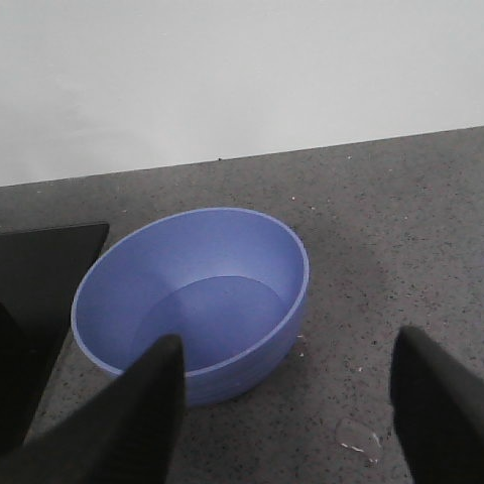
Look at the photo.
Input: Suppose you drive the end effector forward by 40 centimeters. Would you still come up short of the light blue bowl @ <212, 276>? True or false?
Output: False
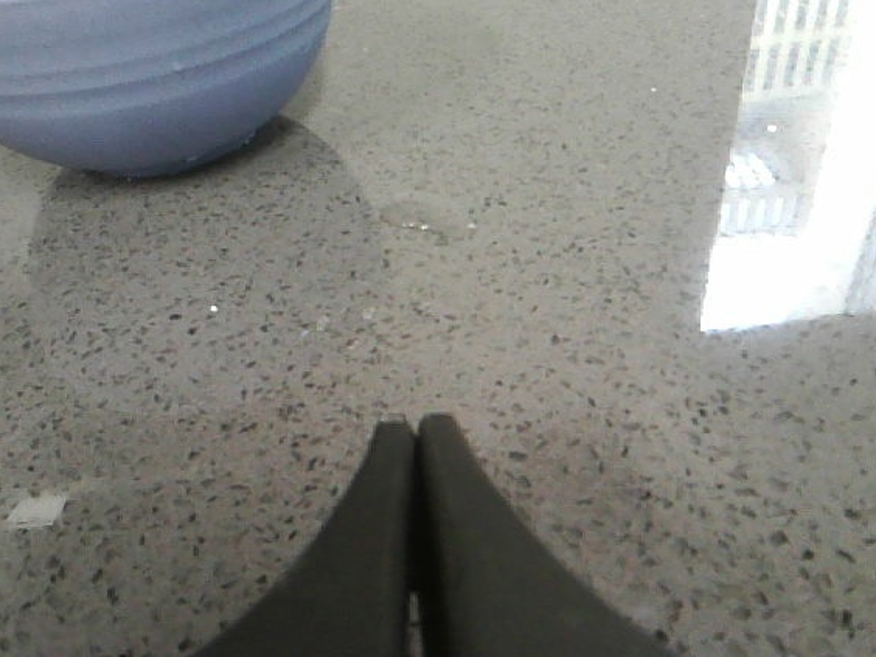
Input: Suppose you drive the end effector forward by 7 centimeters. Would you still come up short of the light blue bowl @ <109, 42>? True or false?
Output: True
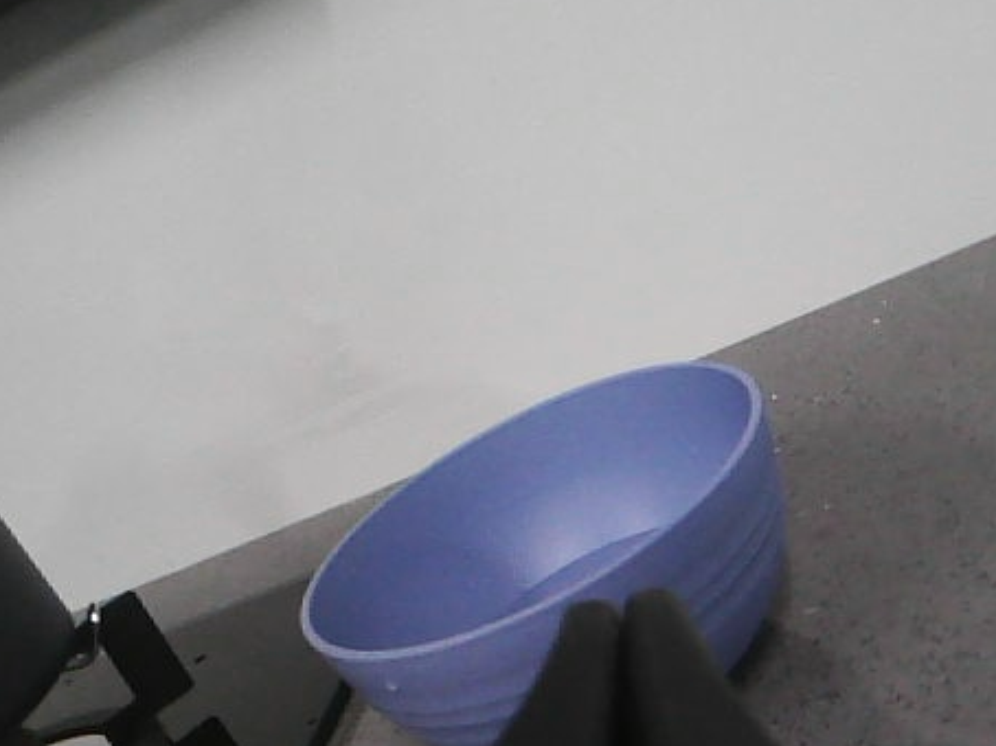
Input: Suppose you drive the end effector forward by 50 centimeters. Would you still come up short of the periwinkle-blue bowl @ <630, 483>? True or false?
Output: False
